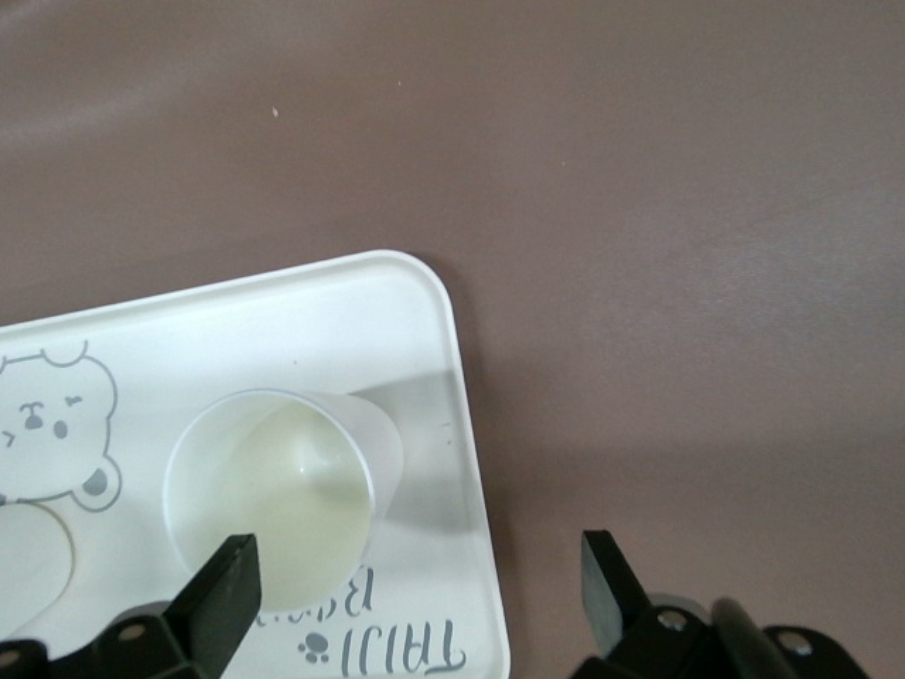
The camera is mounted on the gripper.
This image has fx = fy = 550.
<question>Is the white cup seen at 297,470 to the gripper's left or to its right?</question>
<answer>left</answer>
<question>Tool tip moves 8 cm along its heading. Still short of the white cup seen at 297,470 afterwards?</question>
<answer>yes</answer>
